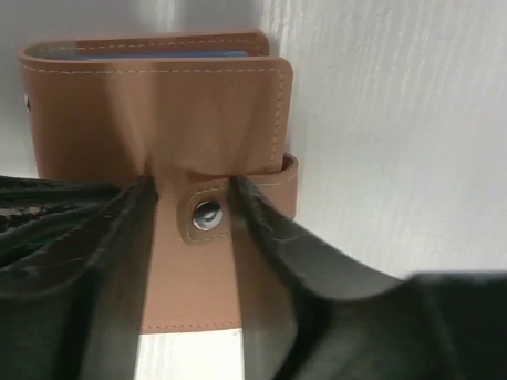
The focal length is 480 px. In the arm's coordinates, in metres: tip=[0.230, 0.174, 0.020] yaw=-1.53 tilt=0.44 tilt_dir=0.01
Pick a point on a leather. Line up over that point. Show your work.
Leather: at (176, 119)
Spot straight below the gripper: (187, 185)
Error right in the image ≈ -0.003 m
Error up in the image ≈ 0.023 m
Image right, in the arm's axes = (cos(yaw), sin(yaw)) = (cos(-1.53), sin(-1.53)) = (0.041, -0.999)
Image up, in the arm's axes = (-sin(yaw), cos(yaw)) = (0.999, 0.041)
Move = error right × image right + error up × image up = -0.003 × (0.041, -0.999) + 0.023 × (0.999, 0.041) = (0.023, 0.004) m
Target = tip + move = (0.230, 0.174) + (0.023, 0.004) = (0.253, 0.178) m
Distance to move = √(0.023² + 0.004²) = 0.023 m
Already lined up (within 0.02 m)? 0.023 ≥ 0.02, so no
